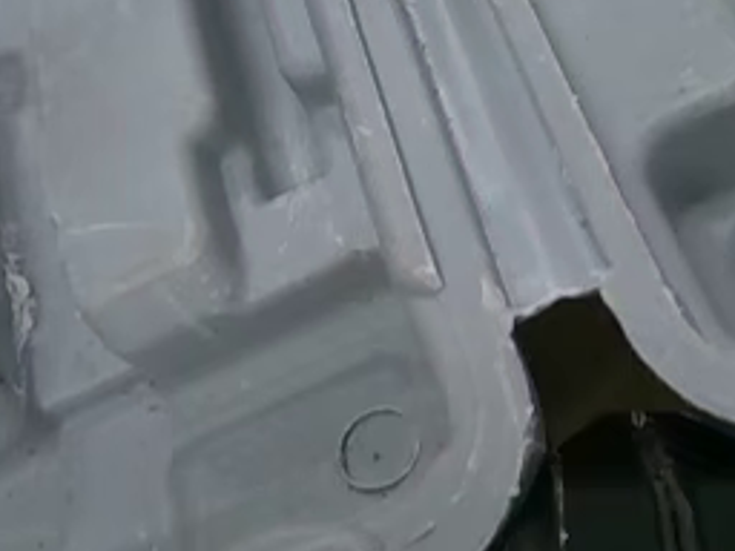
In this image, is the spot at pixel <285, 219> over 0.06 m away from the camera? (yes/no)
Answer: Yes.
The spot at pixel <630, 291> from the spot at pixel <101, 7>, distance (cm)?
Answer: About 7.7 cm.
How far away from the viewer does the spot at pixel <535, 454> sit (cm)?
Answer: About 8.4 cm.
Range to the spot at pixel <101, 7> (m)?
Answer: About 0.136 m.
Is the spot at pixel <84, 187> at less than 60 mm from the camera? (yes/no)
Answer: No.
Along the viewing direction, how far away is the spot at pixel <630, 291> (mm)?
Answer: About 88 mm.
